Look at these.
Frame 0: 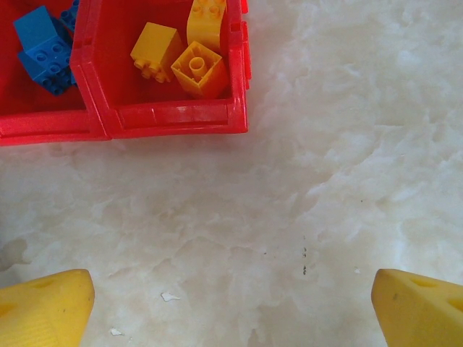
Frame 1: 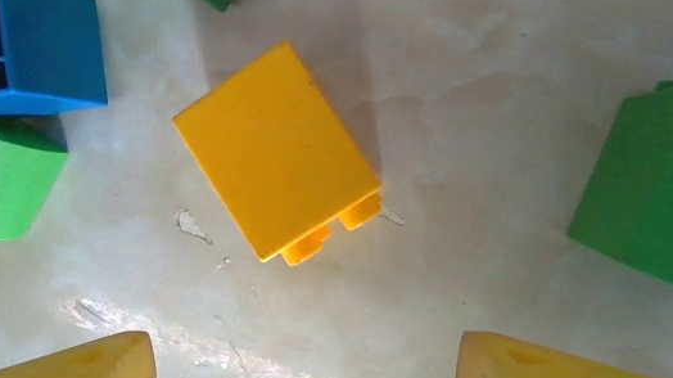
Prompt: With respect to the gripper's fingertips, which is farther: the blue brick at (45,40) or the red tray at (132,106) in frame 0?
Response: blue brick

